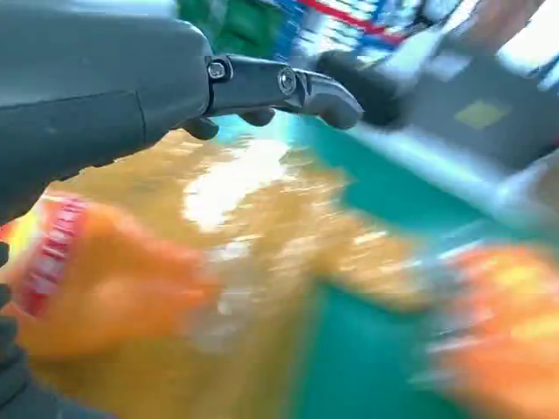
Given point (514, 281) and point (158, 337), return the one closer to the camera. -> point (158, 337)
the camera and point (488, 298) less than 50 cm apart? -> yep
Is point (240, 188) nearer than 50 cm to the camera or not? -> yep
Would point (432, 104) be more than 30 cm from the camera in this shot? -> yep
